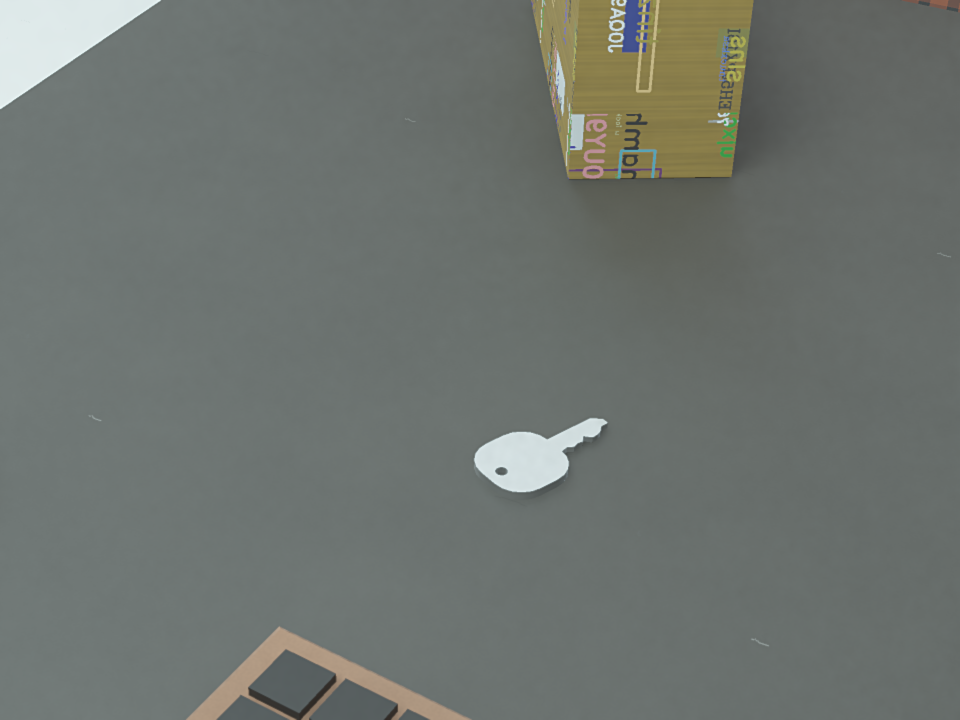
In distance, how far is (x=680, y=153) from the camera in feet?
2.238

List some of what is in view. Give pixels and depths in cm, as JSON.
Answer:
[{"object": "key", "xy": [531, 460], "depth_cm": 54.3}]

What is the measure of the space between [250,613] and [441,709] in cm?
7.3

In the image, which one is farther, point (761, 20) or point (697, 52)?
point (761, 20)

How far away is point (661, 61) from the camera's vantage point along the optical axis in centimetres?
65.8

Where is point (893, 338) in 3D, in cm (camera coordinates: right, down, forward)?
(14.3, -0.7, 60.6)

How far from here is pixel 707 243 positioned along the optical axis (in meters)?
0.652

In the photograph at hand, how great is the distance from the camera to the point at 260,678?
449mm

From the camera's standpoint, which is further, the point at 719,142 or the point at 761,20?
the point at 761,20

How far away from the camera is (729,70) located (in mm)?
662

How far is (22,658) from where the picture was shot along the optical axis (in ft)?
1.559

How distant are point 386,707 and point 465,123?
0.336 metres

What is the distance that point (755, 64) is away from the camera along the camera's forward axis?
2.528 feet

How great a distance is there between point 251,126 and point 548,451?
238mm

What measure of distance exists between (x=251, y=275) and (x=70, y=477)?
0.396 ft

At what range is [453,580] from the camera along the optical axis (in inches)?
19.83

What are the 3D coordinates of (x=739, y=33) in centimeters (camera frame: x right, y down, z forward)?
(9.7, -12.2, 65.3)

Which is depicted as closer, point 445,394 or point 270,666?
point 270,666
